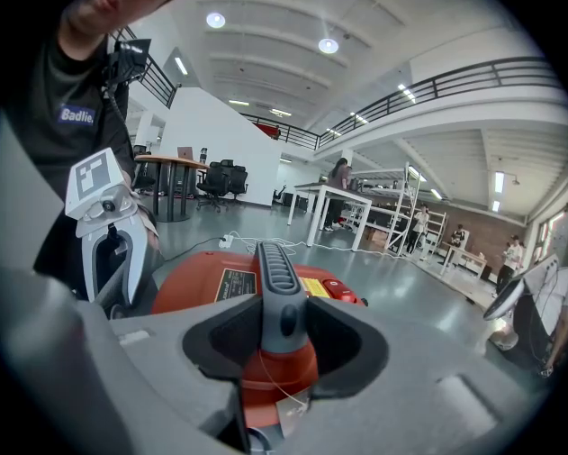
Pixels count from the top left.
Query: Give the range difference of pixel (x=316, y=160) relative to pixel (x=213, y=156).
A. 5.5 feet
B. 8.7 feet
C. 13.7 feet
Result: A. 5.5 feet
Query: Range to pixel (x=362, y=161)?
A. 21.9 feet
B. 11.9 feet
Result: B. 11.9 feet
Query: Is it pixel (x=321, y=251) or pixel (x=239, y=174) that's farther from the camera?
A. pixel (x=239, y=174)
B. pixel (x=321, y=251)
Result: A. pixel (x=239, y=174)
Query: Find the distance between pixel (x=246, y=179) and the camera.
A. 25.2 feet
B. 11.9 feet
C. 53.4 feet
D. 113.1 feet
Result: B. 11.9 feet
